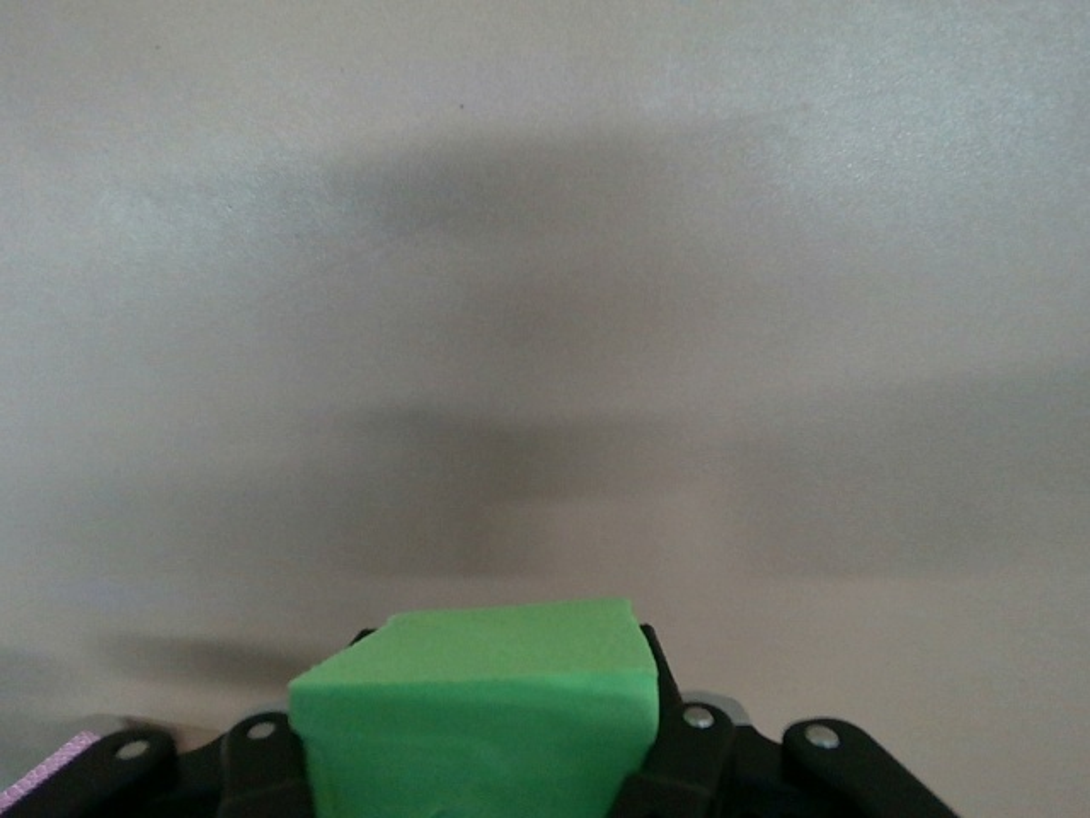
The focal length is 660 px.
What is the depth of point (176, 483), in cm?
31.3
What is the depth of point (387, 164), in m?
0.242
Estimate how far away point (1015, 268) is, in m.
0.215
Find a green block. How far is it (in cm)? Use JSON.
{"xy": [482, 711], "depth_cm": 10.2}
